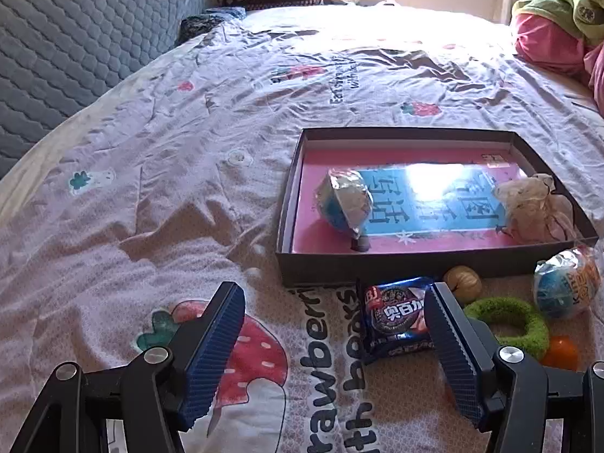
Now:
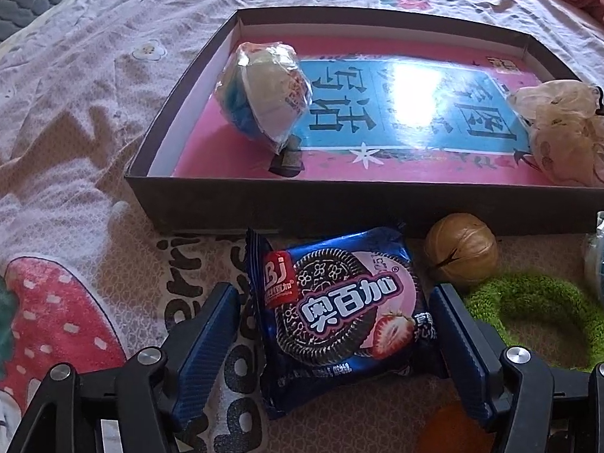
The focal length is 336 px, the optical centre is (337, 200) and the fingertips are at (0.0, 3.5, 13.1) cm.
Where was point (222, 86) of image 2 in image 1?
[319, 199]
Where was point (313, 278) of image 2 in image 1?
[389, 298]
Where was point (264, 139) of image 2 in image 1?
[350, 231]
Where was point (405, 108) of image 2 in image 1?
[426, 205]
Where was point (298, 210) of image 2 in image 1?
[375, 269]
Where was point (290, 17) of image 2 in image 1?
[342, 135]
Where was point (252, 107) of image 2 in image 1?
[344, 214]
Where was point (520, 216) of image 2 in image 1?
[495, 266]
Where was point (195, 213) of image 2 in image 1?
[309, 274]
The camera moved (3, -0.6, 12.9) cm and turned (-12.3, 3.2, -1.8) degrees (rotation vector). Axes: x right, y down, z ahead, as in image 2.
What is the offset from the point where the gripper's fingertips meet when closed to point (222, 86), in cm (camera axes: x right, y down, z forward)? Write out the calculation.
Match in image 1: (319, 199)
Lens distortion: too large to triangulate
Depth ≈ 16.5 cm
Right of the camera ≈ -6.2 cm
Down from the camera ≈ -6.1 cm
Offset = (right, down, depth) - fingertips = (-6.2, -6.1, 16.5) - (0.0, 3.5, 13.1) = (-6.2, -9.6, 3.4) cm
If I closed now, would that point be between the fingertips? no
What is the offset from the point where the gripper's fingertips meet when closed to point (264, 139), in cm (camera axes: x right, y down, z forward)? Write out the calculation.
Match in image 1: (350, 231)
Lens distortion: small
Corrected for the turn = (350, 231) rotated by (12.3, -3.2, 1.8) degrees = (331, 159)
Parallax in x = 331 - 264 = 67 px
Pixels from centre = 331 - 337 = -6 px
Depth = (focal length × move right - pixels from centre × move ahead) / parallax = (336 × 3 - (-6) × 12.9) / 67 = (1008 - (-77.4)) / 67 = 1085.4 / 67 = 16.2 cm
Right of the camera = (x - centre x) × depth / focal length = (264 - 337) × 16.2 / 336 = -3.5 cm
Down from the camera = (y - centre y) × depth / focal length = (139 - 200) × 16.2 / 336 = -2.9 cm
Offset = (right, down, depth) - fingertips = (-3.5, -2.9, 16.2) - (0.0, 3.5, 13.1) = (-3.5, -6.4, 3.1) cm
If I closed now, would that point be between the fingertips? no
